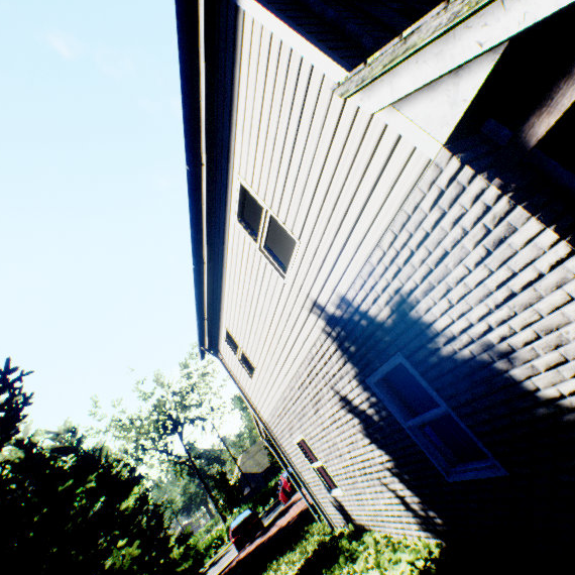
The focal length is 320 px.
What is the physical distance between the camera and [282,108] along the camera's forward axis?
362 cm

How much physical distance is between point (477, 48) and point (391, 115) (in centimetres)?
76

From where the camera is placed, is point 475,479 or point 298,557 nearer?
point 475,479

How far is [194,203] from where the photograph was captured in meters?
5.91

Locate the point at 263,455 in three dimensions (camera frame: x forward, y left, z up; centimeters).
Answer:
(5398, 389, -2796)

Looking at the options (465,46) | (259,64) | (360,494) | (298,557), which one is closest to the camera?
(465,46)

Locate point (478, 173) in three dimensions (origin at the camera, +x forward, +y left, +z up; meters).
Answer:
(2.31, -1.40, 0.84)

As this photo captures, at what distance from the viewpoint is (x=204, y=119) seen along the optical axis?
15.7 feet

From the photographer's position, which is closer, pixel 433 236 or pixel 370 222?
pixel 433 236

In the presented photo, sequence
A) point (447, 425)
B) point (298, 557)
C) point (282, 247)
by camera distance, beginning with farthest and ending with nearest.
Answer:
1. point (298, 557)
2. point (282, 247)
3. point (447, 425)

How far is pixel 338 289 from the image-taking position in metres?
4.21

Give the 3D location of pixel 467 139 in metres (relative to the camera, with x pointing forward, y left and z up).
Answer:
(2.57, -1.47, 1.20)

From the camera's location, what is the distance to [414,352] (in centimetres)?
358

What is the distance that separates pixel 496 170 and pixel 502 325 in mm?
1235

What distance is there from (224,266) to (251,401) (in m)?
5.29

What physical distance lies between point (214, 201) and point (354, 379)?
4.07 metres

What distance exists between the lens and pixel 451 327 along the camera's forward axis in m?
3.04

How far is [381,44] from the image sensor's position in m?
3.02

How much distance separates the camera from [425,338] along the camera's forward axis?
132 inches

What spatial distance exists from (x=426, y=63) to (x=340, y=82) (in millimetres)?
730

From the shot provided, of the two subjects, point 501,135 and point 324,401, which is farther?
point 324,401

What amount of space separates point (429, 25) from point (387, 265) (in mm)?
1971

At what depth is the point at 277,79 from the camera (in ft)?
11.4
